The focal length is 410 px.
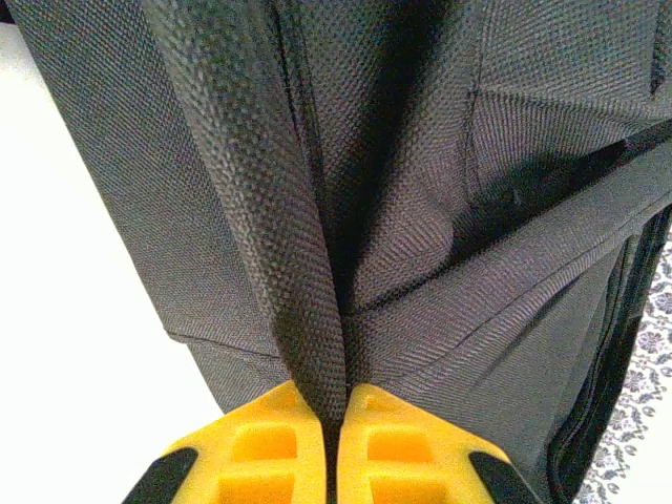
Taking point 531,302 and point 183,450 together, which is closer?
point 183,450

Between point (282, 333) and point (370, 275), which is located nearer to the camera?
point (282, 333)

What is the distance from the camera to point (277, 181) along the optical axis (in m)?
0.065

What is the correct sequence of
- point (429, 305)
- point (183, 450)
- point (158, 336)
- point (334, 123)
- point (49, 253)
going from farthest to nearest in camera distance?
point (158, 336) → point (49, 253) → point (429, 305) → point (334, 123) → point (183, 450)

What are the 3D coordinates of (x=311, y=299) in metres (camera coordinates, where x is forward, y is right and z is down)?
(0.074, -0.003, 0.008)

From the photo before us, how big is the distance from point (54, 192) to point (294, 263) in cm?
12.0

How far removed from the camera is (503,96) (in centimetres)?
10.2

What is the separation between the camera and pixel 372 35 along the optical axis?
0.081m

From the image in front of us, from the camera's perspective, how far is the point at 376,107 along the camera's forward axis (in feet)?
0.285

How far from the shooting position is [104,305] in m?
0.167

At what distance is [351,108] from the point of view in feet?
0.278

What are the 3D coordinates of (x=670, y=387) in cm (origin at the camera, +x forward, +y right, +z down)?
(55.0, 45.9, 17.8)

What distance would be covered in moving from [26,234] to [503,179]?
15.9 centimetres

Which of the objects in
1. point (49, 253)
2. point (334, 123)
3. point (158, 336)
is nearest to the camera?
point (334, 123)

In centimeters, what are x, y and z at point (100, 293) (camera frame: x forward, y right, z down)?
(16.5, -9.2, 1.5)

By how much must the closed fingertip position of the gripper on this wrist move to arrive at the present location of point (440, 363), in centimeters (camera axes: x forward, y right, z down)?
(1.5, 2.9, -0.6)

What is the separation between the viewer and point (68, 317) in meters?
0.160

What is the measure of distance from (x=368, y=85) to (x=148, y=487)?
79mm

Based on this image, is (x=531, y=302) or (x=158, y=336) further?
(x=158, y=336)

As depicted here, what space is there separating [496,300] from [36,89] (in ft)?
0.521

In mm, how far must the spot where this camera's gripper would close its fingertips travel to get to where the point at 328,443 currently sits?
16

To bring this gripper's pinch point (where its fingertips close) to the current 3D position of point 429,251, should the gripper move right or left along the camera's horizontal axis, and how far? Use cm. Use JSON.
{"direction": "right", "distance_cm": 2.4}

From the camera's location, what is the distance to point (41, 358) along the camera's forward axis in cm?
15.8

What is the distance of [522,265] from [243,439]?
91 millimetres

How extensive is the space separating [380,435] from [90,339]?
5.66 inches

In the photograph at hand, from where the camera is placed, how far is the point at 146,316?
7.08 inches

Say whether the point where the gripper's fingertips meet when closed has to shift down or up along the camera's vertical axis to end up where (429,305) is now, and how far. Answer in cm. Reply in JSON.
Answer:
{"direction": "up", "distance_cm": 2.1}
